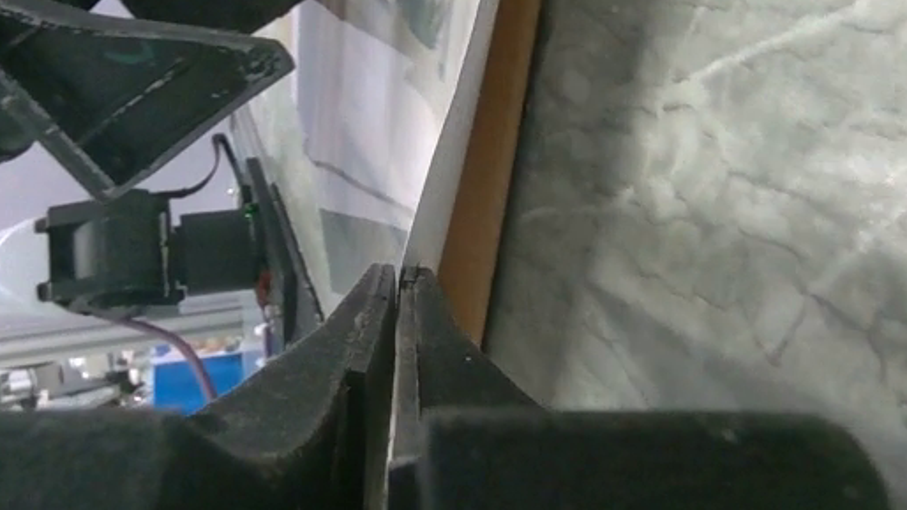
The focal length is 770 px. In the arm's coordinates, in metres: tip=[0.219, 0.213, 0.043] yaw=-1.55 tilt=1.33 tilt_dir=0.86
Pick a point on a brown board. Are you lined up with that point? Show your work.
Brown board: pixel (514, 83)
Spot straight below the gripper: (555, 267)
Error right in the picture ≈ -0.009 m
Error up in the picture ≈ 0.037 m
Picture right, in the arm's axes = (cos(yaw), sin(yaw)) = (cos(-1.55), sin(-1.55)) = (0.021, -1.000)
Picture up, in the arm's axes = (-sin(yaw), cos(yaw)) = (1.000, 0.021)
Move = error right · picture right + error up · picture up = -0.009 · (0.021, -1.000) + 0.037 · (1.000, 0.021) = (0.037, 0.010) m
Target = tip + move = (0.219, 0.213) + (0.037, 0.010) = (0.256, 0.223) m
Length of the move = √(0.037² + 0.010²) = 0.038 m
Lined up (within 0.02 m)? 0.038 ≥ 0.02, so no
